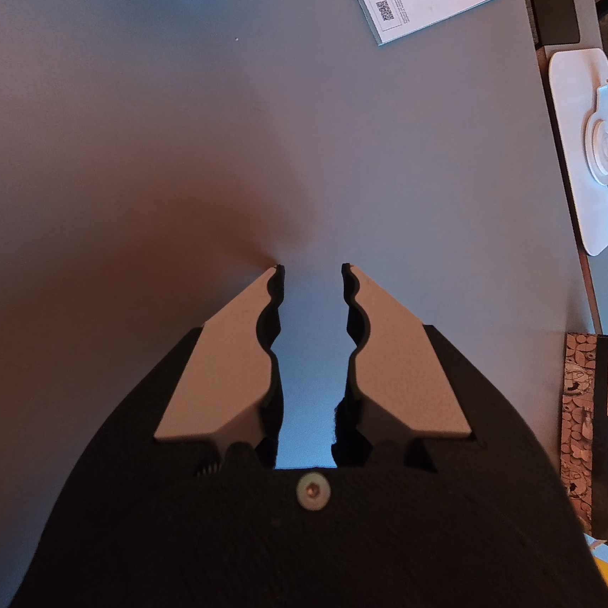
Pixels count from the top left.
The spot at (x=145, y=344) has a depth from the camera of 13 cm.
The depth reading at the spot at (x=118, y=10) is 12 cm.
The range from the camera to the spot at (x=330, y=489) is 5 cm.
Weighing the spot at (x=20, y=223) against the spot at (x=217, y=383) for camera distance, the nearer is the spot at (x=217, y=383).
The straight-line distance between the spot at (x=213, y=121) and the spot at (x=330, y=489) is 16 cm.
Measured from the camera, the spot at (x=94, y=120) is 12 cm away.
